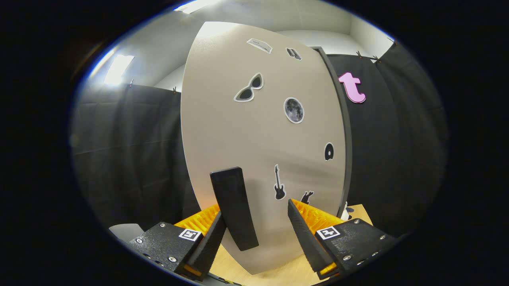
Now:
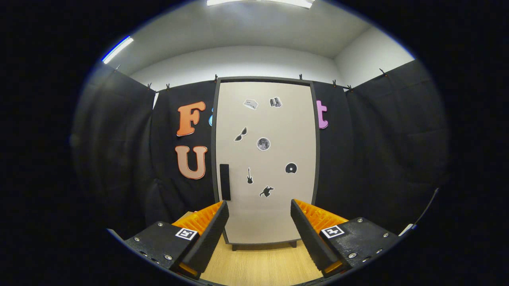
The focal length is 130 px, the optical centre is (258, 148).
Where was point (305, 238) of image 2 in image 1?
on the gripper
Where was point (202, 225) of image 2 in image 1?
on the gripper
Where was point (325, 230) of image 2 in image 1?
on the gripper
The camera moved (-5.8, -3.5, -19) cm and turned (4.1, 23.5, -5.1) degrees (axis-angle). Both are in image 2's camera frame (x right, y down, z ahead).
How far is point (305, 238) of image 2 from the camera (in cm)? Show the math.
Match in image 1: it moves with the camera, so can't triangulate
Estimated depth ≈ 7.8 cm
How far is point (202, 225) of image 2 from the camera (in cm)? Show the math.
Match in image 1: it moves with the camera, so can't triangulate
Estimated depth ≈ 8.5 cm
